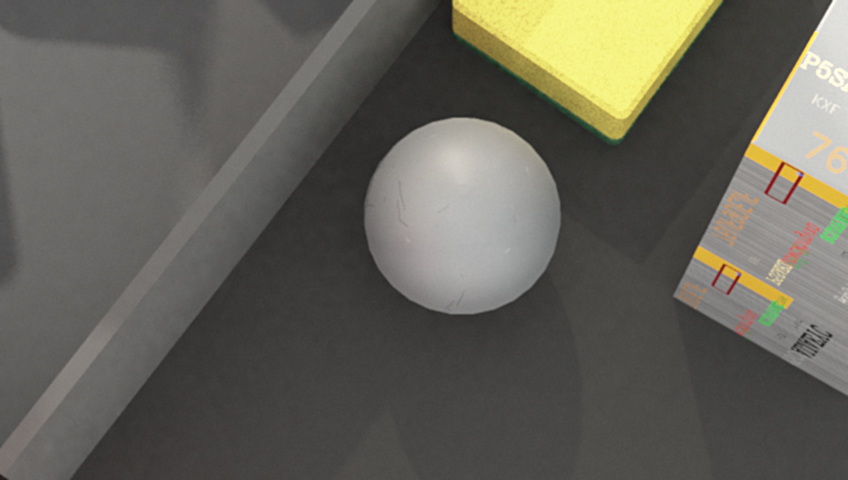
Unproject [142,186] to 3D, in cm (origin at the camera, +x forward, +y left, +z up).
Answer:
(71.0, 10.1, 1.9)

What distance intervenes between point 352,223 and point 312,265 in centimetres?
2.1

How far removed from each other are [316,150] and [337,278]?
46 millimetres

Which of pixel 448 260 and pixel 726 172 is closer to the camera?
pixel 448 260

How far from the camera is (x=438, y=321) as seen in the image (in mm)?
700

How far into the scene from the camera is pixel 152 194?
0.709m

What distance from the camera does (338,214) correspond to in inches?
27.94

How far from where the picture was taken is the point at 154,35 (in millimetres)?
724

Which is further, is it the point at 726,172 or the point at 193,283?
the point at 726,172

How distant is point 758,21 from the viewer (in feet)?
2.383

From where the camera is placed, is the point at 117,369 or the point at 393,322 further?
the point at 393,322

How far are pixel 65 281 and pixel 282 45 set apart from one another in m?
0.116

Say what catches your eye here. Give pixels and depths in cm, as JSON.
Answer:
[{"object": "ball", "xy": [462, 216], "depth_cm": 64.1}]

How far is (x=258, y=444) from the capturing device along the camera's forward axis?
0.689 m

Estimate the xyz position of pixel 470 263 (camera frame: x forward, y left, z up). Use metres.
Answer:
(0.645, -0.015, -0.008)

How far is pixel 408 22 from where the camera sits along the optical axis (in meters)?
0.706

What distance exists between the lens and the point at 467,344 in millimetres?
697

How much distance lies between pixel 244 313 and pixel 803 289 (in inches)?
7.94
